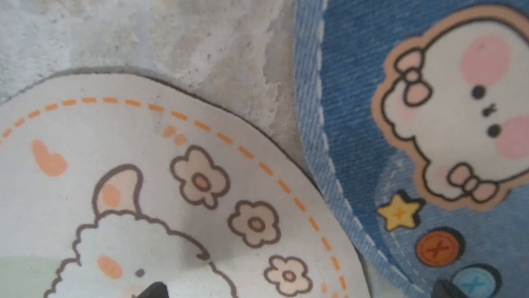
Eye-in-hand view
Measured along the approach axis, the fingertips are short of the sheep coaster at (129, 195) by 1.5 centimetres.
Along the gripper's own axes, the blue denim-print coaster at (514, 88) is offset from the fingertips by 5.3 centimetres to the right, 6.6 centimetres up and 0.4 centimetres forward.
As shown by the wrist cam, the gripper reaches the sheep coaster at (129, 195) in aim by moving up.
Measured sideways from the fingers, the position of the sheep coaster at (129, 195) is 6.1 centimetres to the left.
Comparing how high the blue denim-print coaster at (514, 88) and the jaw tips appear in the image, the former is higher.
